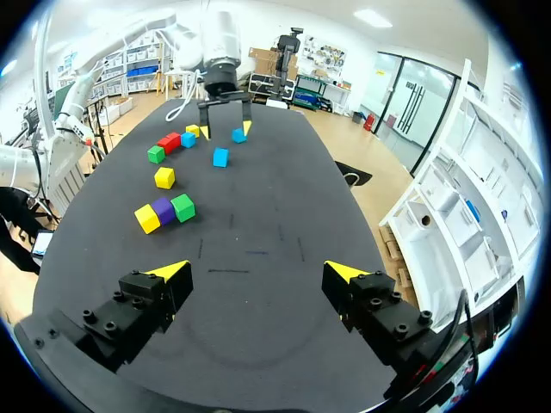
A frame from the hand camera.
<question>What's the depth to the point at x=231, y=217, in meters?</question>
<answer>Roughly 0.313 m.</answer>
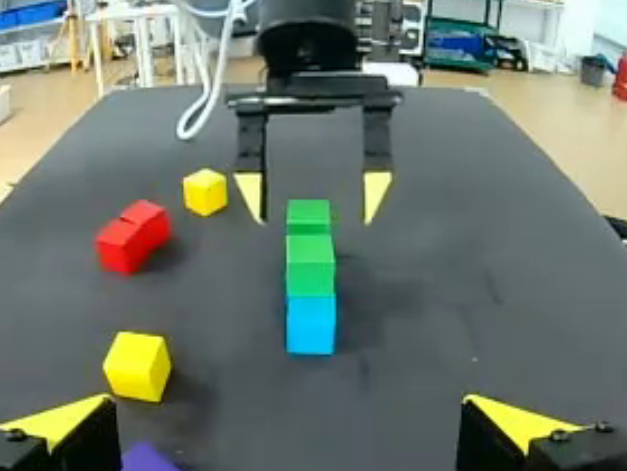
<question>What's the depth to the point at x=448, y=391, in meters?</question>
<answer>Roughly 0.281 m.</answer>
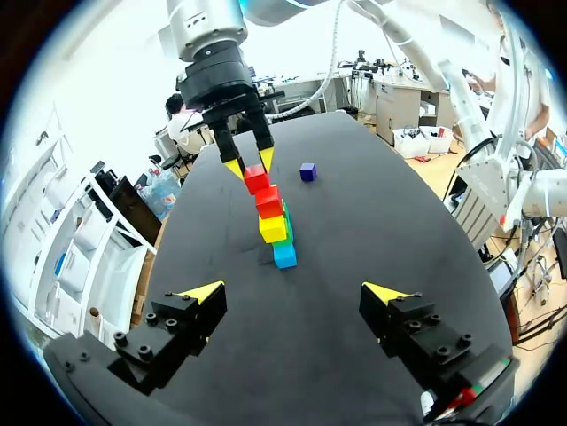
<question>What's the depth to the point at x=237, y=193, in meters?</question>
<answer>Roughly 0.463 m.</answer>
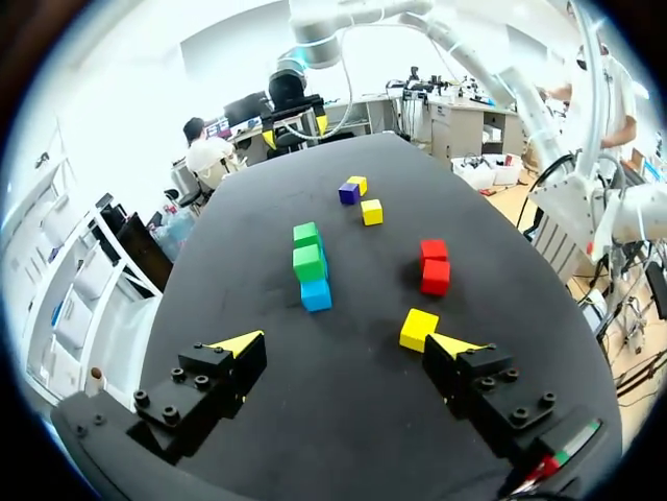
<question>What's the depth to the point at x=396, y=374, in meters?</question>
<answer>Roughly 0.192 m.</answer>
